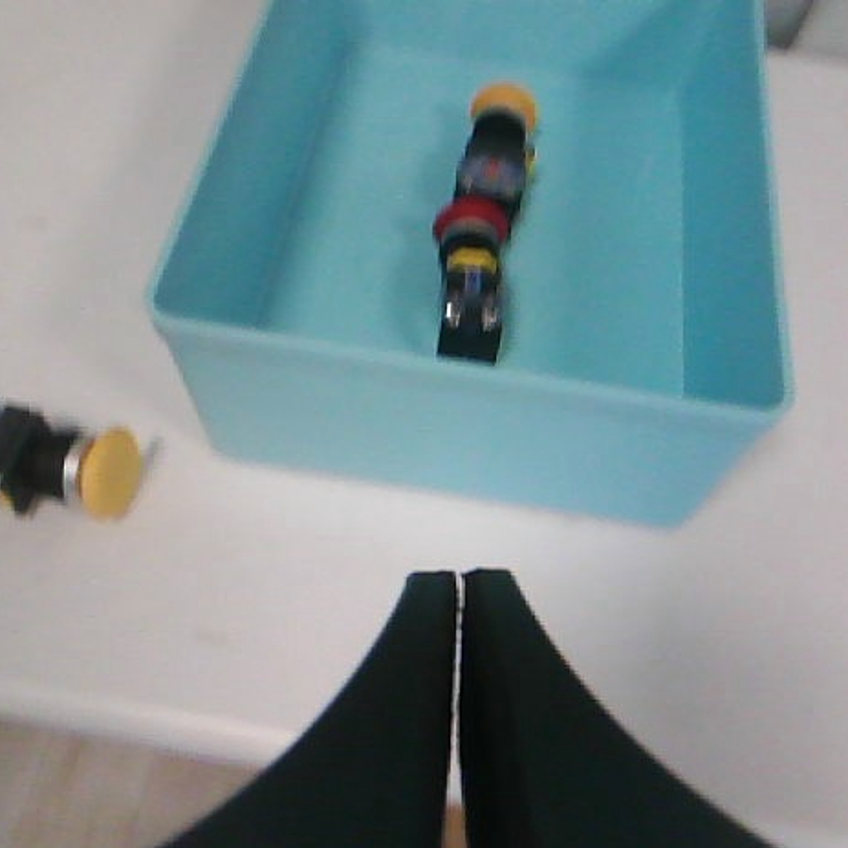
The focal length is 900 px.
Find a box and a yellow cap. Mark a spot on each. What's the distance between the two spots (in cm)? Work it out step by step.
Box: at (638, 376), depth ≈ 44.8 cm
Yellow cap: at (108, 466), depth ≈ 36.8 cm
Gap across the image ≈ 23.5 cm
Depth gap = 44.8 − 36.8 = 8.0 cm
Straight-line distance = √(gap across the image² + depth gap²) = √(23.5² + 8.0²) = 24.8 cm
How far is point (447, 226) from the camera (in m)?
0.452
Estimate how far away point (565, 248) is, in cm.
49.2
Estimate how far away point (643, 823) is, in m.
0.063
